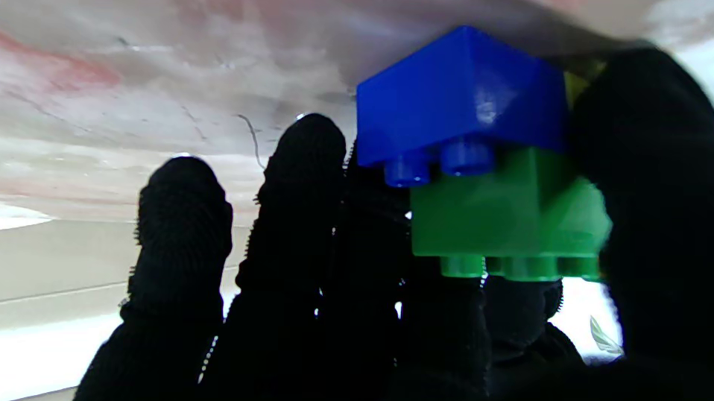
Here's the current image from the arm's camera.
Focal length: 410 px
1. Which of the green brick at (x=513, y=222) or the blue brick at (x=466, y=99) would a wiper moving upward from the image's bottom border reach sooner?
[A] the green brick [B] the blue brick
A
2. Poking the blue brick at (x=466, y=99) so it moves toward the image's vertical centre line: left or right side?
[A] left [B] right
B
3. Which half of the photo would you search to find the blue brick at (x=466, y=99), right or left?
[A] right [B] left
A
